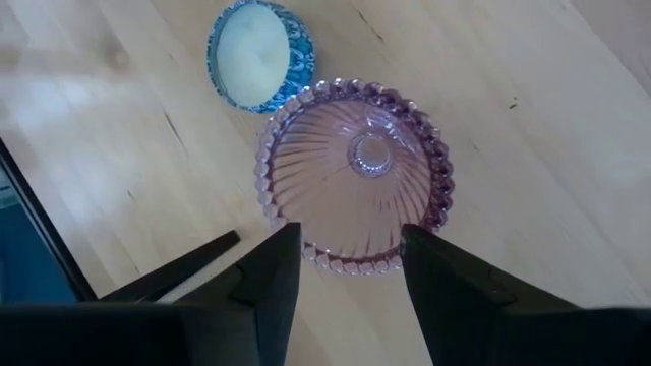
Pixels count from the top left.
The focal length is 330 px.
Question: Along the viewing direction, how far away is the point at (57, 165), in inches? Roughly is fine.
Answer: 14

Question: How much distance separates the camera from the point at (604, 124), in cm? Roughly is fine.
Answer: 15

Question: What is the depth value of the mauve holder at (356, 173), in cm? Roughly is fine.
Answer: 13

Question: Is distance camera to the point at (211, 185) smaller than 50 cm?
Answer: Yes.

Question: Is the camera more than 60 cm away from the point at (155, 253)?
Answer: No.

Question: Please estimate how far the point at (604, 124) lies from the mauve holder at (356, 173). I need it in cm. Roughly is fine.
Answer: 12

